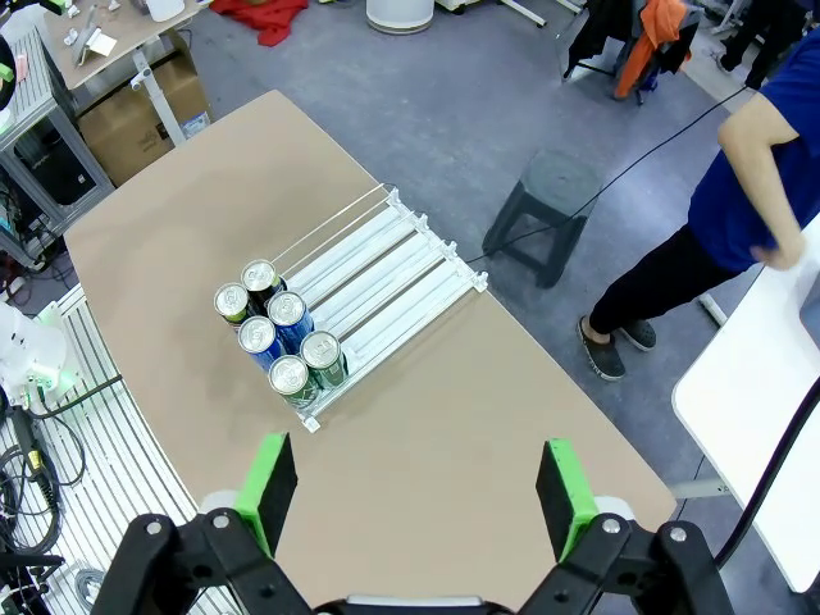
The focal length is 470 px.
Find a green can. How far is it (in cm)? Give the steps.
Pixel: (320, 351)
Opposite edges: (309, 367), (341, 351)
Apparent size = √((341 - 309)² + (367 - 351)²) = 36 px
Real size ≈ 4.6 cm
Distance = focal length · real size / apparent size = 470 · 4.6 / 36 = 60.1 cm
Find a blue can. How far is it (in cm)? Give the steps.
Pixel: (288, 313)
Opposite edges: (277, 329), (308, 311)
Apparent size = √((308 - 277)² + (329 - 311)²) = 36 px
Real size ≈ 4.8 cm
Distance = focal length · real size / apparent size = 470 · 4.8 / 36 = 62.7 cm
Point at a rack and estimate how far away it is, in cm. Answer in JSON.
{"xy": [374, 287], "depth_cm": 77.7}
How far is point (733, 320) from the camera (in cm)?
80.0
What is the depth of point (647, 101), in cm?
224.3
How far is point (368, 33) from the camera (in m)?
2.302
